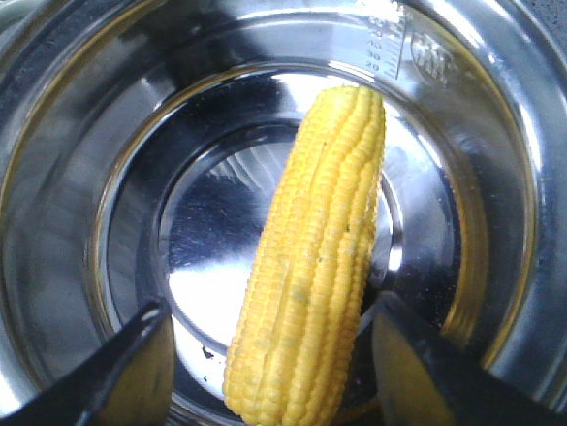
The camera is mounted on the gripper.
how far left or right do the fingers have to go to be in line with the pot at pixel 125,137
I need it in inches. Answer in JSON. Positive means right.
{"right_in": -2.9}
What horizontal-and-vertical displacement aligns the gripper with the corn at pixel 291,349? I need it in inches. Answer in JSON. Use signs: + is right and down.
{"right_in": 0.3, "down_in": 1.8}
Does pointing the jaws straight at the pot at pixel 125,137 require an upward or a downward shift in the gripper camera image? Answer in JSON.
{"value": "up"}
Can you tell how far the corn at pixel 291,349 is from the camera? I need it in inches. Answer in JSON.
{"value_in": 7.1}
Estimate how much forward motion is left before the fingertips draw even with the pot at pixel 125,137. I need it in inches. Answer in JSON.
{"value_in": 5.9}
